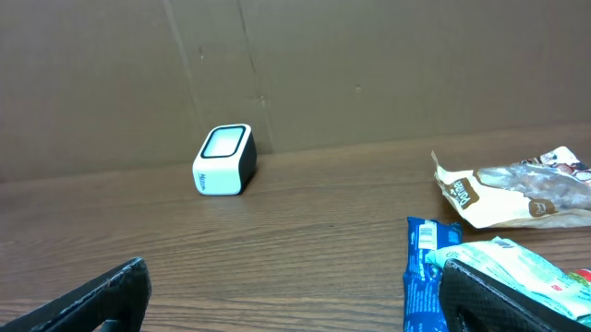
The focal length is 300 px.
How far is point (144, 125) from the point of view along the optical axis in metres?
0.686

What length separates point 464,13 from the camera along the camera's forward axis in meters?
0.499

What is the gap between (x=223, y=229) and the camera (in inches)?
17.23

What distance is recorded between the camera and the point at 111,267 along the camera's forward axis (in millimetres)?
402

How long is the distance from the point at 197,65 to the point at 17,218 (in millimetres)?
476

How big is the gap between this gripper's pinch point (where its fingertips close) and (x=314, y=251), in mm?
279

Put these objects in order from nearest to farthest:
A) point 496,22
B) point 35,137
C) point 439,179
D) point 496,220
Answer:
point 496,220, point 439,179, point 496,22, point 35,137

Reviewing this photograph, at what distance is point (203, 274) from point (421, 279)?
244 millimetres

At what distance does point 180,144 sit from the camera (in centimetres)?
69.3

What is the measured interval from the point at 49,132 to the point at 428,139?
34.67 inches

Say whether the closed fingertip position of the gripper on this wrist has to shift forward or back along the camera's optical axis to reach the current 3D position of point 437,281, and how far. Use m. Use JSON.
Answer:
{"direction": "forward", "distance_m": 0.167}

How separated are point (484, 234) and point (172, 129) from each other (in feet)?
2.036

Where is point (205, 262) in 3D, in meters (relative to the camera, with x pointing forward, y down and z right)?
(0.380, 0.124, -0.111)

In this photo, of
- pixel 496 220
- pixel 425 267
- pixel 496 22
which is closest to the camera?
pixel 425 267

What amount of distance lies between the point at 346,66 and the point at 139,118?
1.547 ft

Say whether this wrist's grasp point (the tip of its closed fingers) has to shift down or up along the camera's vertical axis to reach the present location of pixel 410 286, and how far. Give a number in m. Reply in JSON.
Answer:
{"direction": "down", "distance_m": 0.074}

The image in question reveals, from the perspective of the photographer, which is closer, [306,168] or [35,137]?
[306,168]

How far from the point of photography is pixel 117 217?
52.6 centimetres

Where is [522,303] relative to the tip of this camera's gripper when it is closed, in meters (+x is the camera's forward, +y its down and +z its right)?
(-0.030, -0.005, 0.050)

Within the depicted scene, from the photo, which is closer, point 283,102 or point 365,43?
point 365,43

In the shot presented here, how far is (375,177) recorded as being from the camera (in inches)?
19.29

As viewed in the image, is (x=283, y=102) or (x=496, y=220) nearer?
(x=496, y=220)

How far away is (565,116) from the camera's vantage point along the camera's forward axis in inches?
21.38

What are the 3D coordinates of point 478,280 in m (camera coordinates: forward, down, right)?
(0.076, 0.030, 0.048)

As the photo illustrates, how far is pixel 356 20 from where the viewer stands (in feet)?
1.733

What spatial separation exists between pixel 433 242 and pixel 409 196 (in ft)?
0.428

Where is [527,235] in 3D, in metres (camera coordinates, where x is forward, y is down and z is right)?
(0.324, 0.078, 0.257)
